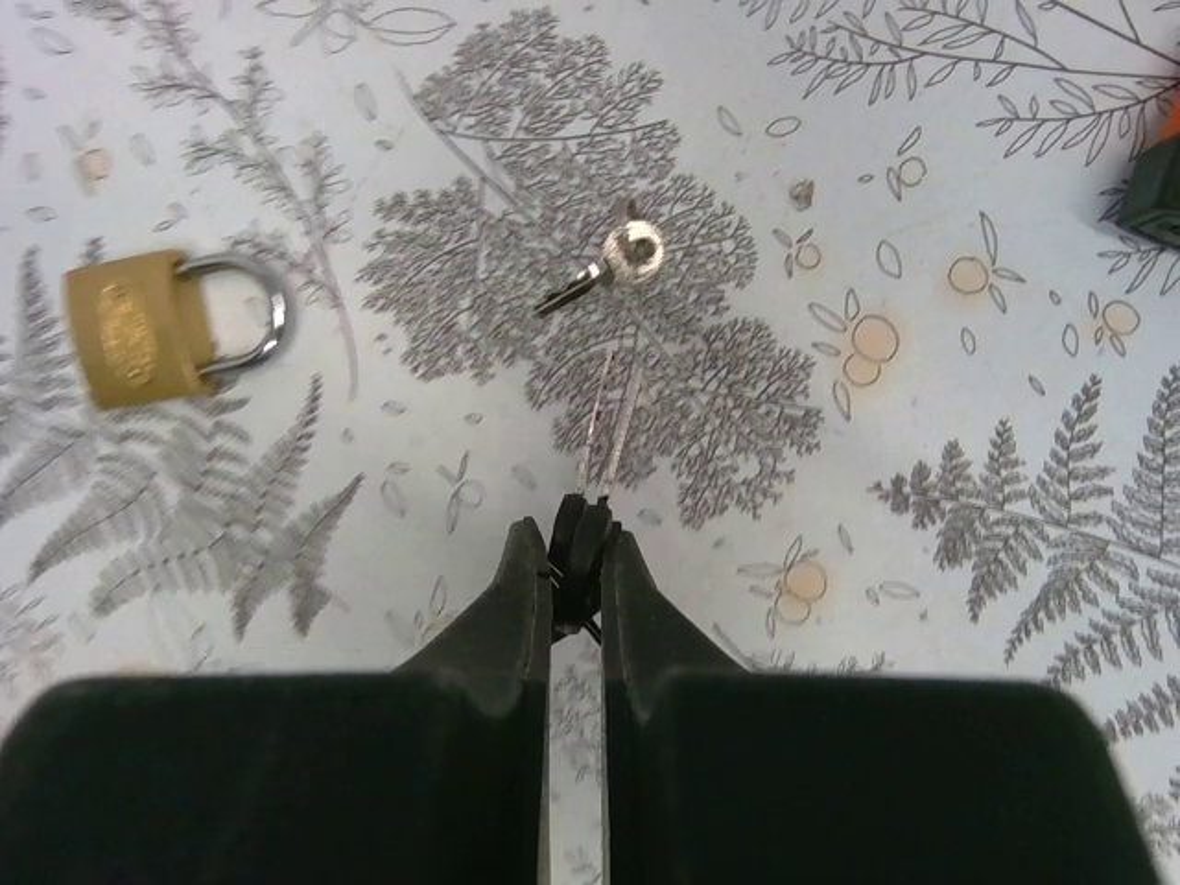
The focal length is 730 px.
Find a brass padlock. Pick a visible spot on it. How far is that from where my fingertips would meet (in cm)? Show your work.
Where the fingertips would meet: pixel (583, 544), depth ≈ 14.9 cm
Brass padlock: pixel (137, 314), depth ≈ 18.0 cm
Forward = object depth − fingertip depth = 18.0 − 14.9 = 3.1 cm
Right of the fingertips ≈ -11.3 cm
Down from the fingertips ≈ -5.3 cm
Straight-line distance = √(forward² + right² + down²) = √(3.1² + (-11.3)² + (-5.3)²) = 12.9 cm
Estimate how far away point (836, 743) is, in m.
0.033
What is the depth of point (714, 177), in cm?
16.7
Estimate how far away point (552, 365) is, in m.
0.178
